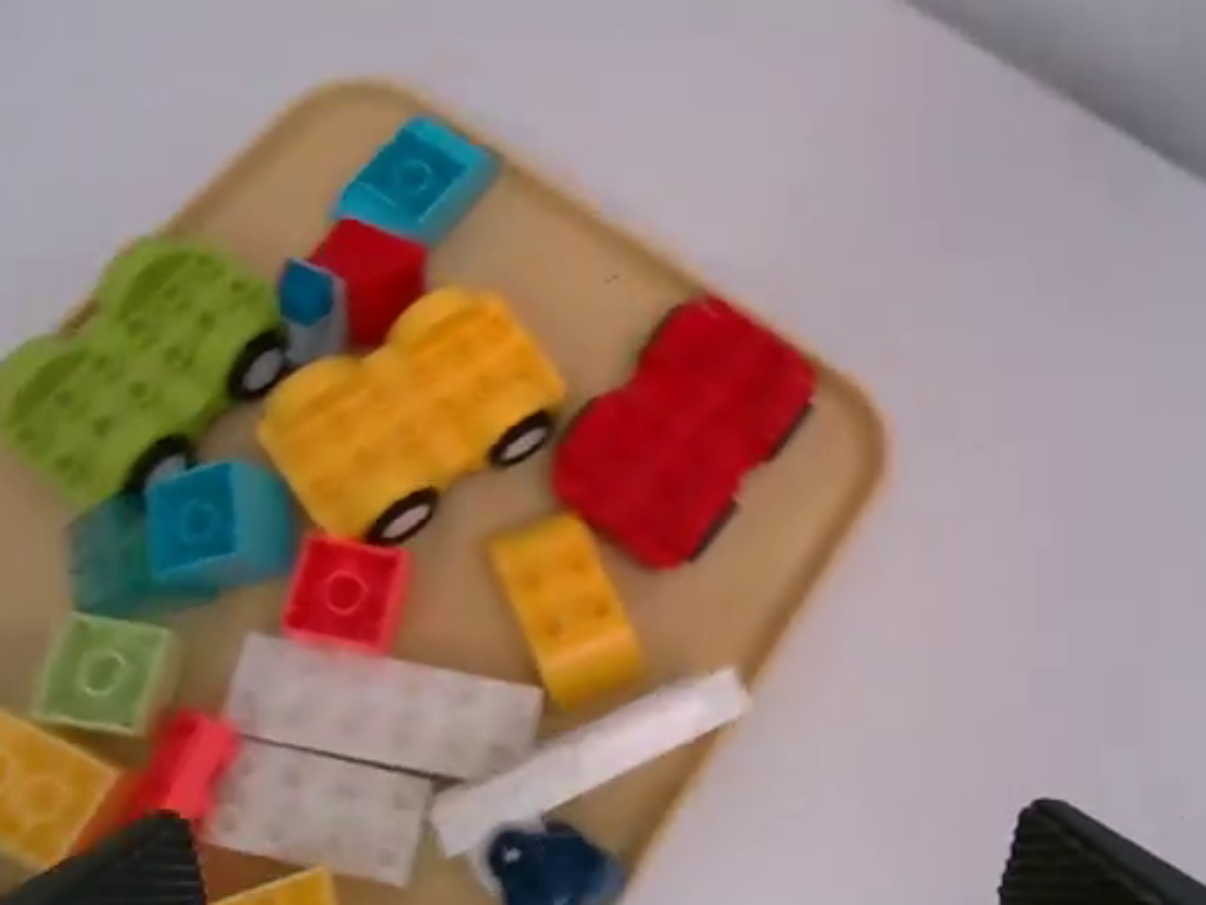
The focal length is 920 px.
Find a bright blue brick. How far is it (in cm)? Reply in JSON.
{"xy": [412, 181], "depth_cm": 33.6}
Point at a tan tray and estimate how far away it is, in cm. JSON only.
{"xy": [809, 513], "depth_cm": 33.2}
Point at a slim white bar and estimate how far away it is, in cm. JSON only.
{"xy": [606, 758], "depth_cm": 26.2}
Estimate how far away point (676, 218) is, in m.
0.374
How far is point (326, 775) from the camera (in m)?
0.278
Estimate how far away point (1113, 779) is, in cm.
31.8
